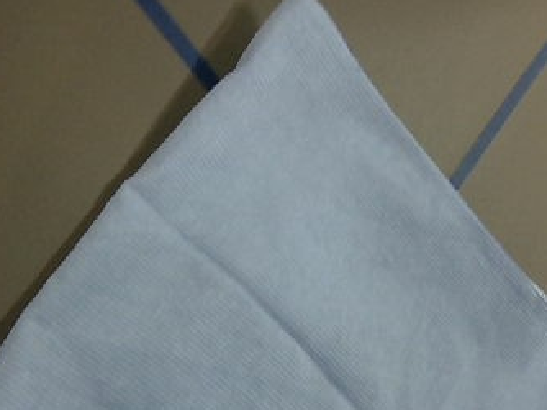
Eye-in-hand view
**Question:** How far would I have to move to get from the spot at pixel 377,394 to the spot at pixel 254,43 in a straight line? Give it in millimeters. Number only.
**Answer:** 204

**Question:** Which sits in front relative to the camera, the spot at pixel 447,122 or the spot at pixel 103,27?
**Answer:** spot at pixel 103,27

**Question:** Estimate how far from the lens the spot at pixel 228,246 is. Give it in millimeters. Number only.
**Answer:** 377

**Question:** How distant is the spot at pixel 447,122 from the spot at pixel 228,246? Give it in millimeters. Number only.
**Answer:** 178

